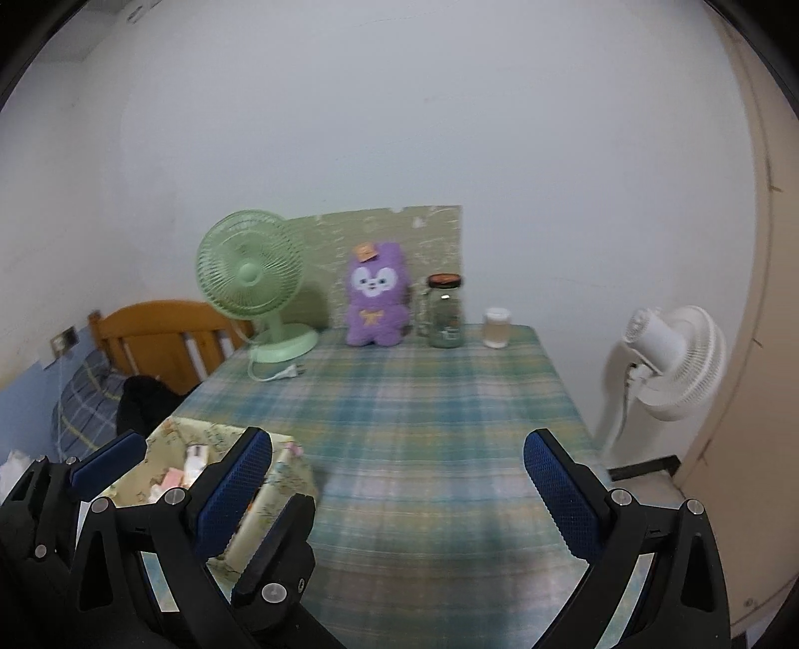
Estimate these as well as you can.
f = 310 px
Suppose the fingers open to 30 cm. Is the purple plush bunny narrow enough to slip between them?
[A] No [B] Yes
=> [B] Yes
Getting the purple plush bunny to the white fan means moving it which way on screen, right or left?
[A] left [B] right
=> [B] right
